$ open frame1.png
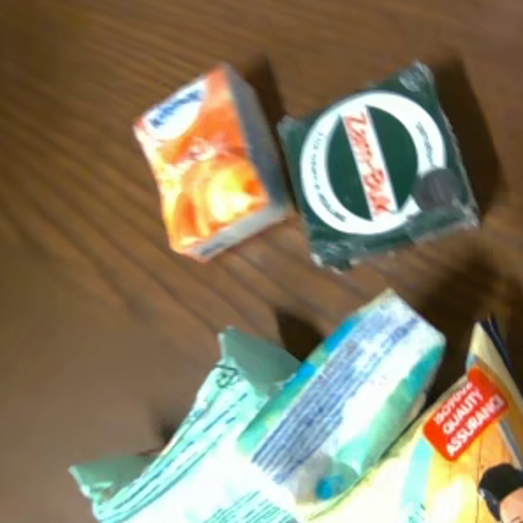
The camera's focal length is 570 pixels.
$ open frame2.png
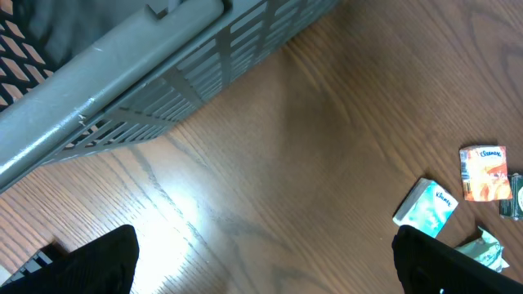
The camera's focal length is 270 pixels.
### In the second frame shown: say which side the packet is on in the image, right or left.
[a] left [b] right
[b]

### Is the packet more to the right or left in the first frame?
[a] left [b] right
[b]

